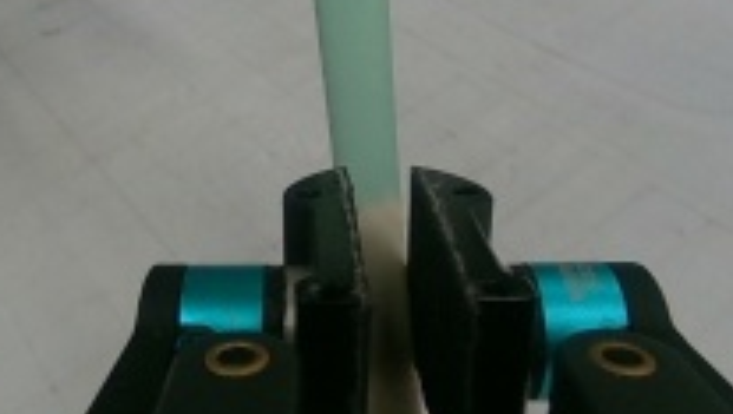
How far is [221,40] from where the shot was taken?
30.9 cm

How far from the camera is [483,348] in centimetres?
7.7

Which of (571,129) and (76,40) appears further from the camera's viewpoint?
(76,40)

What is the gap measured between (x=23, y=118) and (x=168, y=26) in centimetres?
7.4

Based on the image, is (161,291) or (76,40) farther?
(76,40)

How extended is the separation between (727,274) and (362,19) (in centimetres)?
13.8

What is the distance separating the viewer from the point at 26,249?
9.28 inches

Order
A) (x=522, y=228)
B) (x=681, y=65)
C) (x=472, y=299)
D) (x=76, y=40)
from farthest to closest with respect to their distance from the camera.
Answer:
1. (x=76, y=40)
2. (x=681, y=65)
3. (x=522, y=228)
4. (x=472, y=299)

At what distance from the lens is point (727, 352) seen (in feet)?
0.620

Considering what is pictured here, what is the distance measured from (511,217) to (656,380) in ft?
0.524

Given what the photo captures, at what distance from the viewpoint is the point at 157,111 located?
11.01 inches

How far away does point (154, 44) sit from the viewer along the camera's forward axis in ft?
1.028

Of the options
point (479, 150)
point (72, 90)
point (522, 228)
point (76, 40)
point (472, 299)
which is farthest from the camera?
point (76, 40)

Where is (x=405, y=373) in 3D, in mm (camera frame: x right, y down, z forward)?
(5, 22, 101)

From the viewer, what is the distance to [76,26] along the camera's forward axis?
13.07 inches

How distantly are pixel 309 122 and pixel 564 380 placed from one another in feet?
0.672

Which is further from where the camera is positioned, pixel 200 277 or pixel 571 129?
pixel 571 129

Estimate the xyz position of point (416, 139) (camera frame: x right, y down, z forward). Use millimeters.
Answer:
(15, -22, 254)

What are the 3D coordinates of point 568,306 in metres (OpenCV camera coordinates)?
(0.020, 0.010, 0.080)

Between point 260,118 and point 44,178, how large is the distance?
0.257 feet

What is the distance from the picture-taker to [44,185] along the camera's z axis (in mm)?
257

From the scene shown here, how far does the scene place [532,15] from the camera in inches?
11.70
